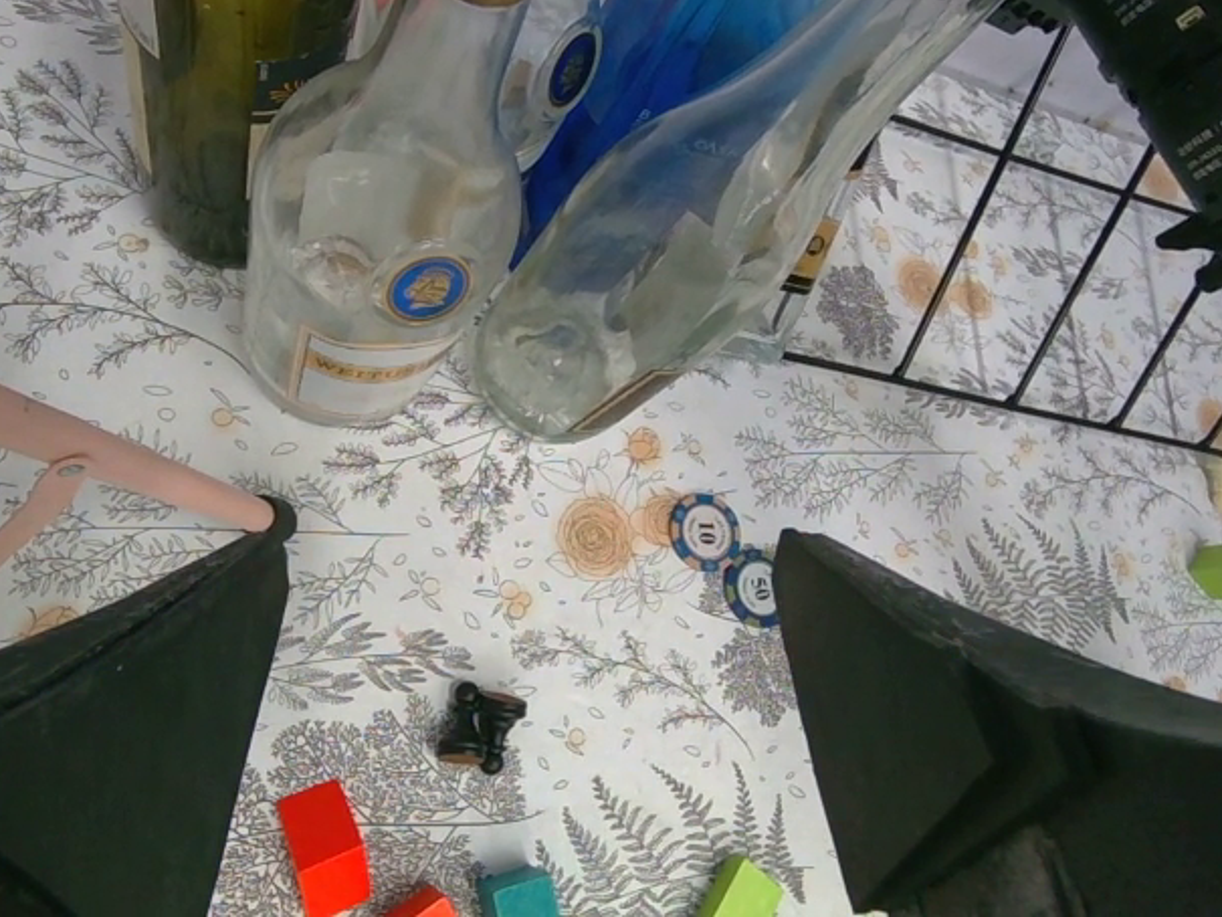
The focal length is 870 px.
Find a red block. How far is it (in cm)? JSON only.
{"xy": [328, 851], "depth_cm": 32.4}
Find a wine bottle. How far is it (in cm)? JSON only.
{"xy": [239, 13], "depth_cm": 25.1}
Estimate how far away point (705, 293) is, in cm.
28.5
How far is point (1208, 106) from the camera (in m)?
0.287
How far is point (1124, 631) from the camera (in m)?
0.525
